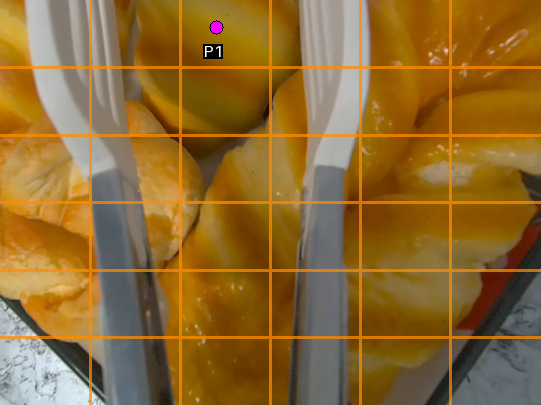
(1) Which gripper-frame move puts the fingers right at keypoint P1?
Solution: The move is 0.5 cm to the left, 8.2 cm up and 7.2 cm forward.
